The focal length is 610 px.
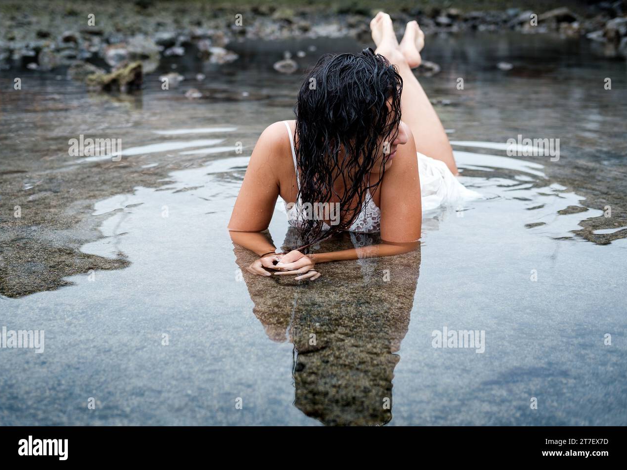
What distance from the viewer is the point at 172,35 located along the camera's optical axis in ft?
55.5

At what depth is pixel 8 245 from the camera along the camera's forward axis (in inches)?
116

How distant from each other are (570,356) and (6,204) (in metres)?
3.13

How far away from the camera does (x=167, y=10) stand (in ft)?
82.7

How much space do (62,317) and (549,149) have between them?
166 inches

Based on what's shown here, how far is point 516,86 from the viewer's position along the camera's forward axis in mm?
8860

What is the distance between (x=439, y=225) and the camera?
3.47 m

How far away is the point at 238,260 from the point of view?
2867mm

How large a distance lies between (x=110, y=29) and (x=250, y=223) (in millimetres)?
15830

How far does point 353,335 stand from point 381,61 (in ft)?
3.58

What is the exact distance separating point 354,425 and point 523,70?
33.9ft

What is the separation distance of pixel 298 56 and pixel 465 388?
40.6 ft

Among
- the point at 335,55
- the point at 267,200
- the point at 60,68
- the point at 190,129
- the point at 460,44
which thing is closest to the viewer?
the point at 335,55

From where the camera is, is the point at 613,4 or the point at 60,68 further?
the point at 613,4

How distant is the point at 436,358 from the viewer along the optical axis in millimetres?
2024

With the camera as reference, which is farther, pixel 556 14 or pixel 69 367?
pixel 556 14

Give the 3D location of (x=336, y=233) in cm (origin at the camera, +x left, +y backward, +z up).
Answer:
(-12, -334, 1)

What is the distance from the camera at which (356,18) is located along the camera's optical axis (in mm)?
24001

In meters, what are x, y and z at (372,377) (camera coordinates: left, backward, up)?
(-0.18, -1.91, -0.45)

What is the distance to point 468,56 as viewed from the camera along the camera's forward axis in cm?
1340

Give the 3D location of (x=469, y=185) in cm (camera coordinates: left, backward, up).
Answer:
(-110, -425, 35)
